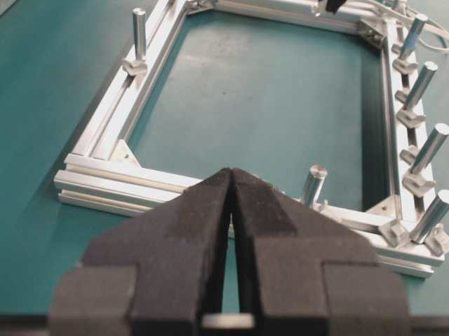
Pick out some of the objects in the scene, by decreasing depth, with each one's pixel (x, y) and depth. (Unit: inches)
white cable: [432, 26]; 22.9 in
metal rod: [408, 46]; 18.6 in
metal rod: [139, 15]; 16.2 in
metal rod: [429, 69]; 15.3 in
aluminum frame: [101, 173]; 14.1 in
metal rod: [440, 132]; 13.4 in
metal rod: [314, 182]; 12.2 in
metal rod: [439, 206]; 11.9 in

